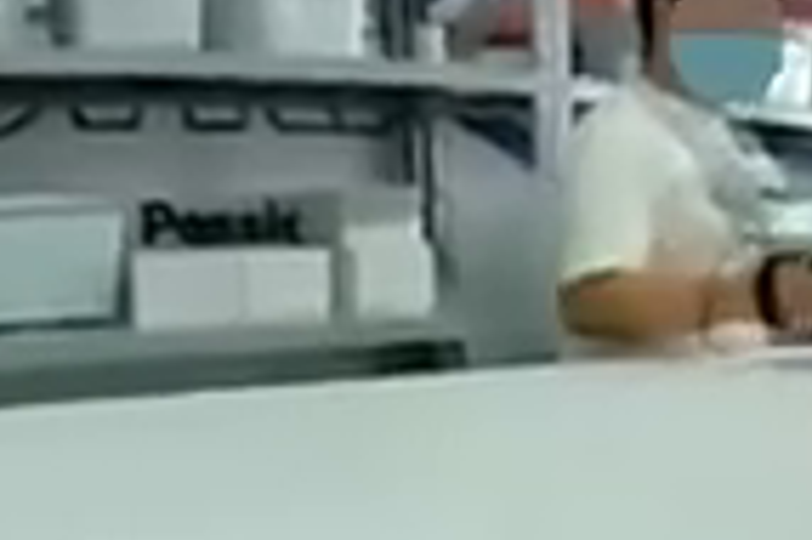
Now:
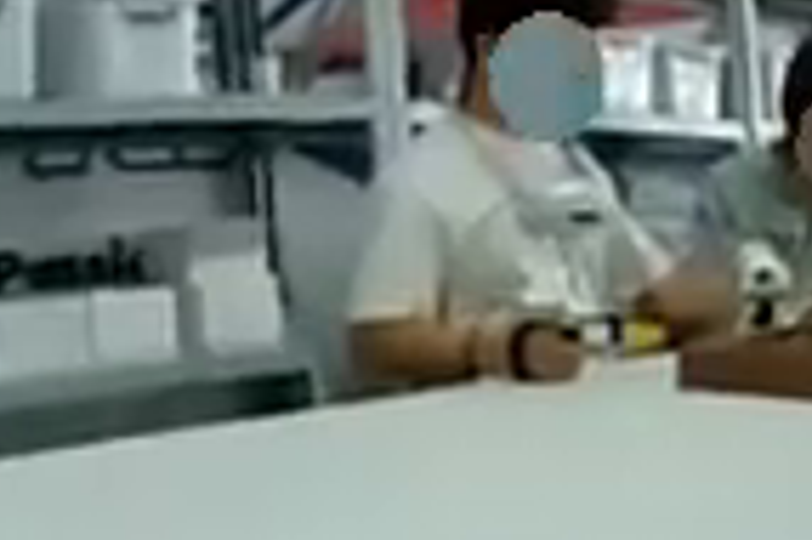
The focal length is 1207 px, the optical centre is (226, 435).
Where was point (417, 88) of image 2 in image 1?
[581, 65]
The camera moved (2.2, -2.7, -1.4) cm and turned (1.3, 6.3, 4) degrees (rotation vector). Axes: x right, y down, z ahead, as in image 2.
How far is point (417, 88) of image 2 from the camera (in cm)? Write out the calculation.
Match in image 1: (581, 65)
Lens distortion: too large to triangulate
Depth ≈ 333.7 cm
